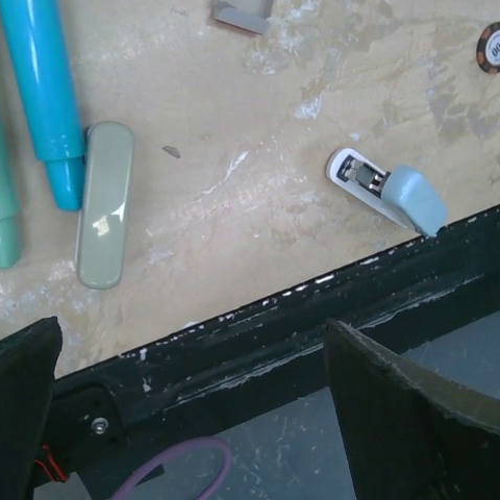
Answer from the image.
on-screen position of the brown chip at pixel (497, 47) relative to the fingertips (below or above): above
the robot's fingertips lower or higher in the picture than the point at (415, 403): higher
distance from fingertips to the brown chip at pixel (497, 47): 15.0 inches
